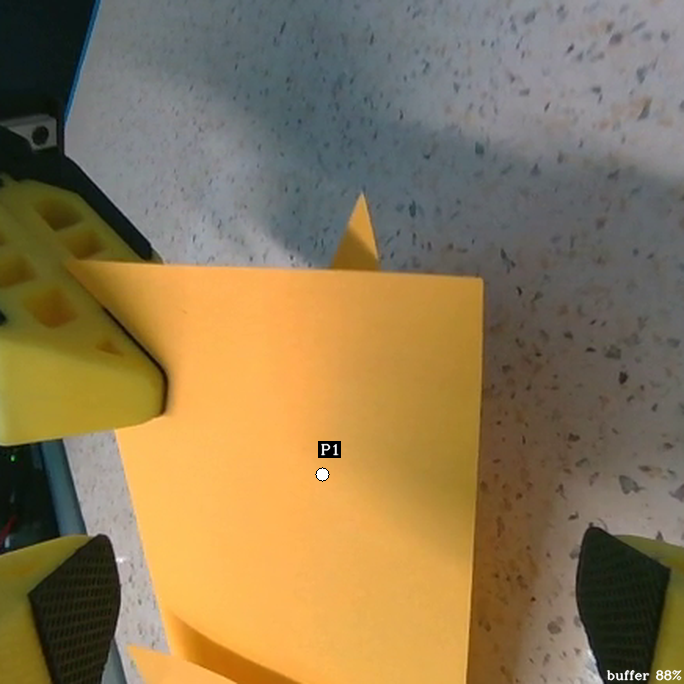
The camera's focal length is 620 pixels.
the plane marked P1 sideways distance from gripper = left: 0.005 metres
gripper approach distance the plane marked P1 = 0.031 metres
